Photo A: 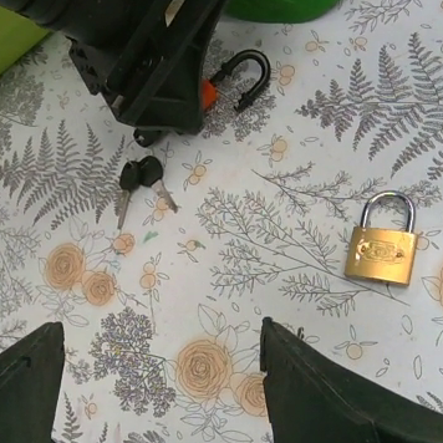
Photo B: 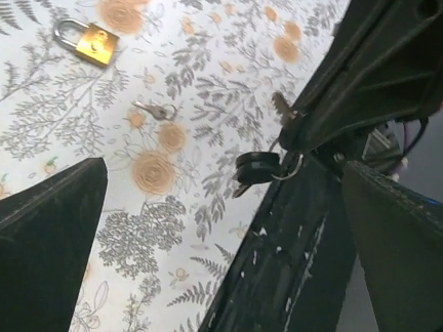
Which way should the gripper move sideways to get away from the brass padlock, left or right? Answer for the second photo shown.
right
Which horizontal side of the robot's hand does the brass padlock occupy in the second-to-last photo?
right
